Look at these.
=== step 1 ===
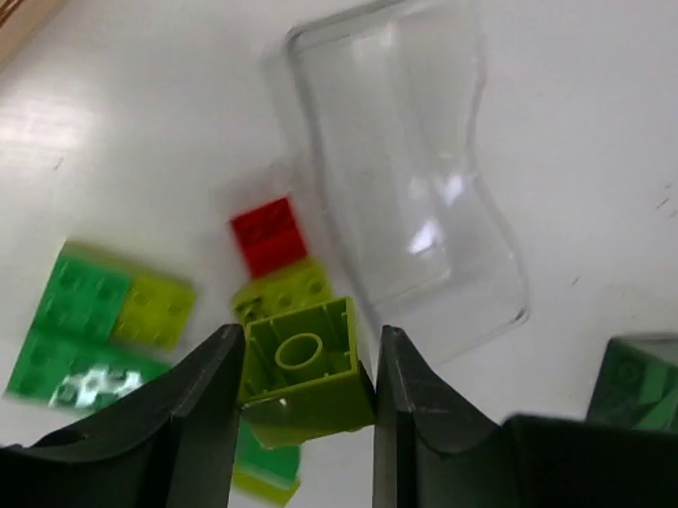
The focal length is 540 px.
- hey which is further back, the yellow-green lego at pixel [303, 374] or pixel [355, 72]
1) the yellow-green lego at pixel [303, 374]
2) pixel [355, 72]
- 2) pixel [355, 72]
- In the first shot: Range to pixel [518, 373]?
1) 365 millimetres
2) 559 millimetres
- 1) 365 millimetres
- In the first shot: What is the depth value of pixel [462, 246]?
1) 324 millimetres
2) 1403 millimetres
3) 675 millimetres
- 1) 324 millimetres
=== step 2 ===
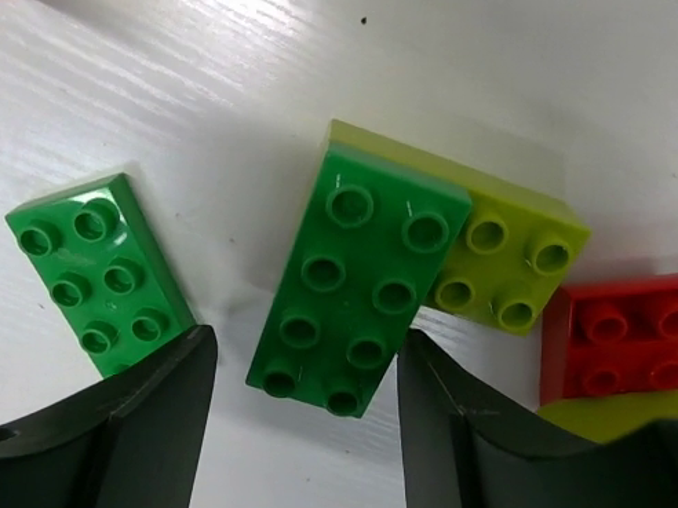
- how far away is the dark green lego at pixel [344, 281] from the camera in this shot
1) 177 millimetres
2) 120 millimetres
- 2) 120 millimetres
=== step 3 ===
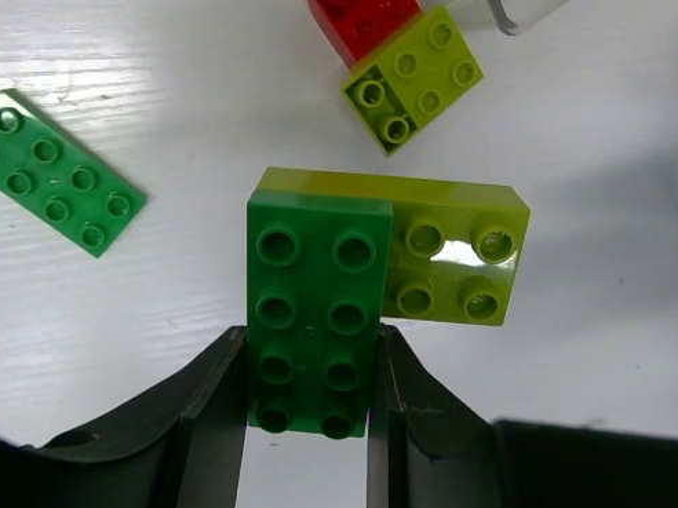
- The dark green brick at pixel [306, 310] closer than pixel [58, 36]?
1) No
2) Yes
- 2) Yes
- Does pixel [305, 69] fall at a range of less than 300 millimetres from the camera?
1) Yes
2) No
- 1) Yes
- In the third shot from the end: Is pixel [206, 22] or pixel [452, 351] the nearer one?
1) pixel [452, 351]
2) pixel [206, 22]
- 2) pixel [206, 22]
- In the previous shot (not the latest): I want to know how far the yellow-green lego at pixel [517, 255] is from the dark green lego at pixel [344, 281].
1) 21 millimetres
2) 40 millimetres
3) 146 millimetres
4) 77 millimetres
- 2) 40 millimetres
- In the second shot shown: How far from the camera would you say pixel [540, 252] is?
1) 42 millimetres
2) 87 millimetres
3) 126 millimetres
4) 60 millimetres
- 3) 126 millimetres
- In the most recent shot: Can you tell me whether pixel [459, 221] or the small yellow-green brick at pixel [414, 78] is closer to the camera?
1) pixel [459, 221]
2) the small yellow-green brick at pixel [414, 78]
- 1) pixel [459, 221]
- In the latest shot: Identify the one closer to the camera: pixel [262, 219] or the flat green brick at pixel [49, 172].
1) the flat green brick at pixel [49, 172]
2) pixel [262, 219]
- 2) pixel [262, 219]
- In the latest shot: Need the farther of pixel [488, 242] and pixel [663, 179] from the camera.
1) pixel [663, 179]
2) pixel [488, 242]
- 1) pixel [663, 179]
